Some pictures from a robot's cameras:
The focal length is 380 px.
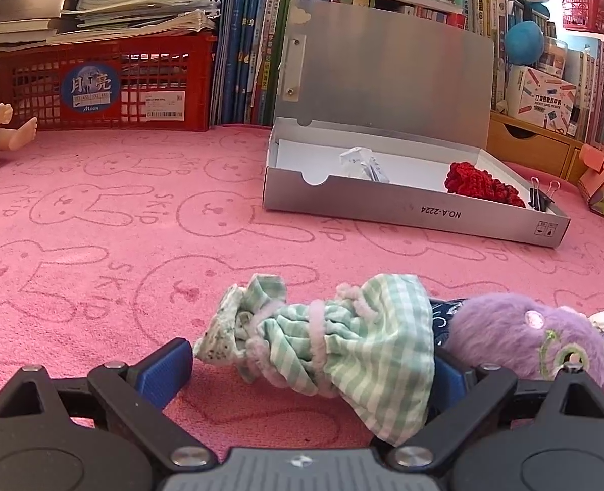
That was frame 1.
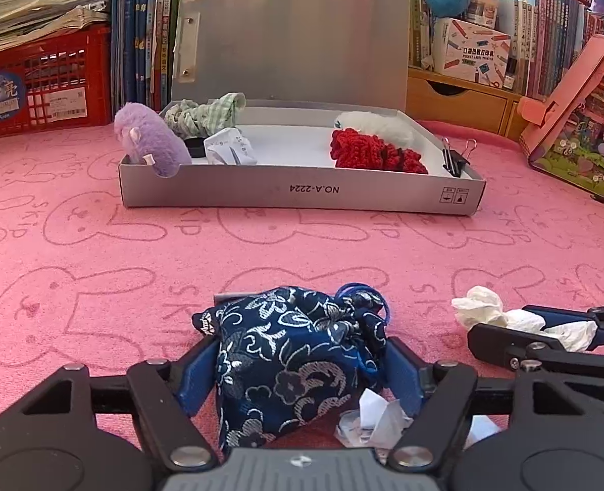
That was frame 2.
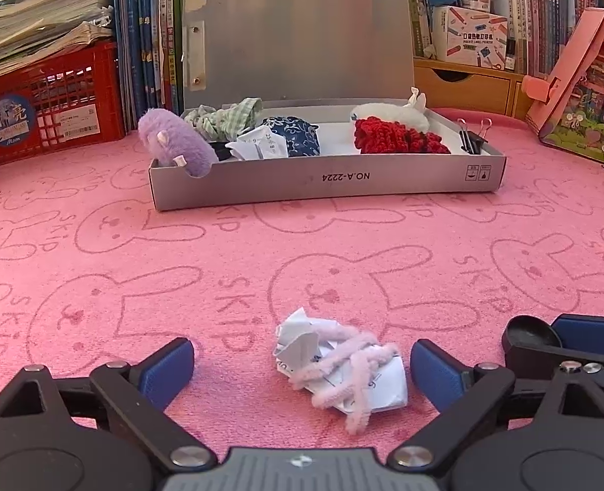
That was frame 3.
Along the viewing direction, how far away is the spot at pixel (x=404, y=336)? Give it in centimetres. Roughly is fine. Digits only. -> 17
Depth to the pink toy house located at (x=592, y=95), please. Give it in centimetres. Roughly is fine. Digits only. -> 41
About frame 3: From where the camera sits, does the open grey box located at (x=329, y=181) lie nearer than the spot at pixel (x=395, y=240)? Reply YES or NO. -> NO
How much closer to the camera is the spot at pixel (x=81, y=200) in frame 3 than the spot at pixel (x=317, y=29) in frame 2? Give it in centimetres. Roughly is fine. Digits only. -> 15
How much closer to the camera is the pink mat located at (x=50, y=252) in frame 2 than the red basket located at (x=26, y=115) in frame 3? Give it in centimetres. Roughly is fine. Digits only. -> 20
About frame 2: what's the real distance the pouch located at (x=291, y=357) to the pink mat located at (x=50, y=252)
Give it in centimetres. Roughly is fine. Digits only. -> 19
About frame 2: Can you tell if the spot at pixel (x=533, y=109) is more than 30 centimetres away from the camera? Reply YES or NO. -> YES
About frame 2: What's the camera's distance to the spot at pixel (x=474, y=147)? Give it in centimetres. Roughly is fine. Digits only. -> 52
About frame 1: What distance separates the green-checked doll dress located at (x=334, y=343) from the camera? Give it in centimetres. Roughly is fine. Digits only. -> 12
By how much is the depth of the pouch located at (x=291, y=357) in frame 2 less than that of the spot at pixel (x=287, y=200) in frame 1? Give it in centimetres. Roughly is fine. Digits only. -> 17
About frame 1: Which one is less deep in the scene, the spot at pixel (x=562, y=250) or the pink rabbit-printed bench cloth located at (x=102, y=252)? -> pink rabbit-printed bench cloth located at (x=102, y=252)
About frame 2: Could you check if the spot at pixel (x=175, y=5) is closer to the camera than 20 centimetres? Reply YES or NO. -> NO
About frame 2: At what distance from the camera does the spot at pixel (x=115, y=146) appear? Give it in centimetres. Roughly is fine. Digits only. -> 38
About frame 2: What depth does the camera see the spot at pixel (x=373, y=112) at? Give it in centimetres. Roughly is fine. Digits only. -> 48
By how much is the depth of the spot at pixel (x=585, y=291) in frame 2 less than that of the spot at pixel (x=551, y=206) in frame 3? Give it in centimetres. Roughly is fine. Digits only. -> 6
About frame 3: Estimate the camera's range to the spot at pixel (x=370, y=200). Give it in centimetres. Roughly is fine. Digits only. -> 29
